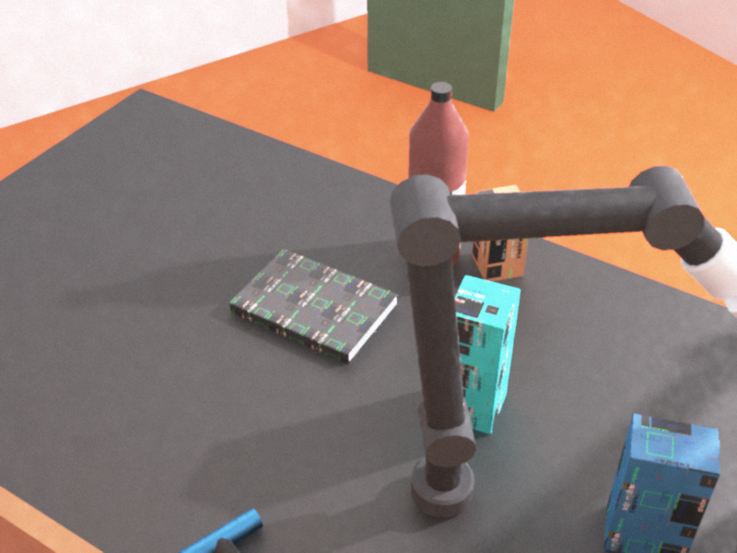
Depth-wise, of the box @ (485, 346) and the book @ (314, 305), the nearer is the box.
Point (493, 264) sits 1.49 meters from the camera.
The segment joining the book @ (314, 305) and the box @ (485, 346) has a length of 0.35 meters.
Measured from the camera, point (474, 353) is 1.20 meters away.
